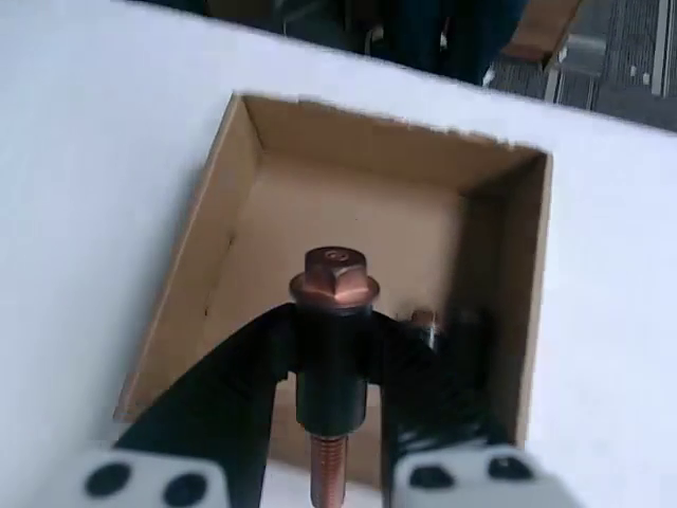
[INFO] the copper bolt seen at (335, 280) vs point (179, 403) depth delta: 21 mm
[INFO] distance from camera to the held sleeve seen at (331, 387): 124 mm
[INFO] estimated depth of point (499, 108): 286 mm
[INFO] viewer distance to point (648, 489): 212 mm
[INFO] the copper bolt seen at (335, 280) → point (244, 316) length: 143 mm
